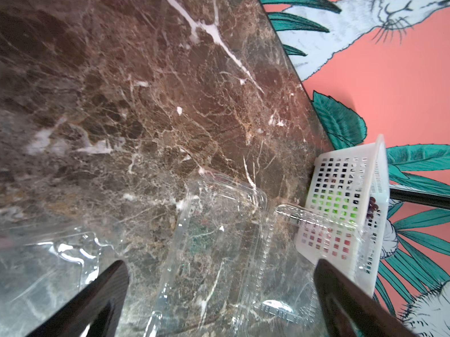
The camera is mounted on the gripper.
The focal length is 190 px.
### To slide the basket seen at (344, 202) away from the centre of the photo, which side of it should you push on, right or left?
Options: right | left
left

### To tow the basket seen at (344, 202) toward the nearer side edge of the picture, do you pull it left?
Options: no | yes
no

